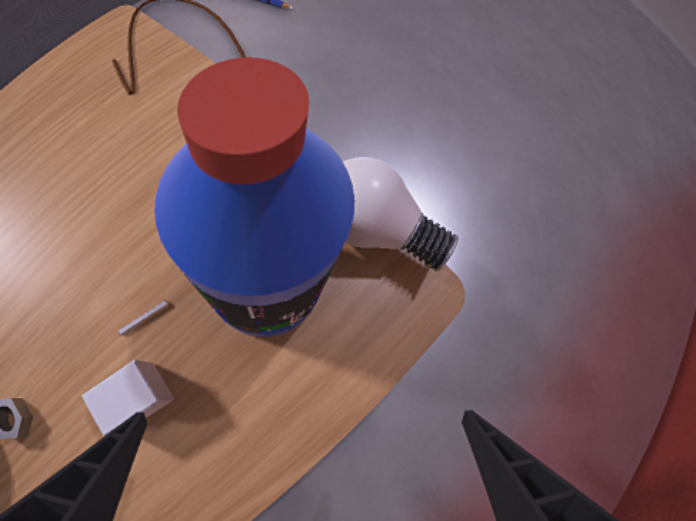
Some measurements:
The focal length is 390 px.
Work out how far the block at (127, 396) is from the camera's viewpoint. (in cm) 16.3
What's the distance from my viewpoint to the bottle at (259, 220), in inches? 3.9
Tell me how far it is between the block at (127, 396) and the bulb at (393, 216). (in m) 0.167
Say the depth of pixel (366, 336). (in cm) 22.8
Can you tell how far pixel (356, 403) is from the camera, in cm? 21.5
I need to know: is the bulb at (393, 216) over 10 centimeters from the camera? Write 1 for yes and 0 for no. 1
